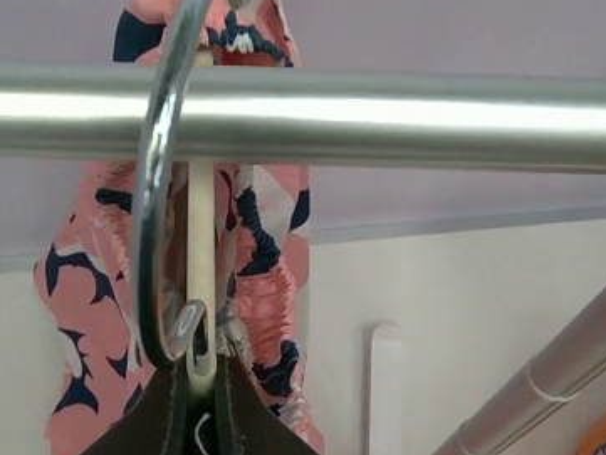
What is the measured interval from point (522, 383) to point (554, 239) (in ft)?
1.709

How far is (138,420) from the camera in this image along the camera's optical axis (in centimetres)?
9.6

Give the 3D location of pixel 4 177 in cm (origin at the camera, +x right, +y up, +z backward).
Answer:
(-26.8, 4.6, -56.4)

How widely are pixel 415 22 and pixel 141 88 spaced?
432mm

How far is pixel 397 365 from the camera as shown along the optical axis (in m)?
0.615

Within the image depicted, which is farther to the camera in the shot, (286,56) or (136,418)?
(286,56)

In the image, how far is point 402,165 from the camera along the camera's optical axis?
0.140 m

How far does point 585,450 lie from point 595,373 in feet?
1.245

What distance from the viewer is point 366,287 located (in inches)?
26.97

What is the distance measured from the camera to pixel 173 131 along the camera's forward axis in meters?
0.122

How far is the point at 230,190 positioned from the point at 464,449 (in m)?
0.224

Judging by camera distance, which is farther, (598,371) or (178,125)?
(598,371)

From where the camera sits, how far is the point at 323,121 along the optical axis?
13.0 centimetres

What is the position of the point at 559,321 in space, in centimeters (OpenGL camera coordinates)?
(25.8, -9.7, -69.4)

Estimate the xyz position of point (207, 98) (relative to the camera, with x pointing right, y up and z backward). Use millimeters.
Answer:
(-18, 25, -126)

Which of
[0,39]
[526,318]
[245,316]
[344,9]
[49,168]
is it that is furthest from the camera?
[526,318]

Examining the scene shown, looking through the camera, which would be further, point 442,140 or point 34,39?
point 34,39

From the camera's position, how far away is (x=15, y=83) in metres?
0.124

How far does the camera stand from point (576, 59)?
1.963 feet

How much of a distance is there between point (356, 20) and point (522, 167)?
393 mm

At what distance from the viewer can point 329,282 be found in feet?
2.236

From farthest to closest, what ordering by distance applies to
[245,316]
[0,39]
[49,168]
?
[49,168] → [0,39] → [245,316]

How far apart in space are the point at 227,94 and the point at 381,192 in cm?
58.1
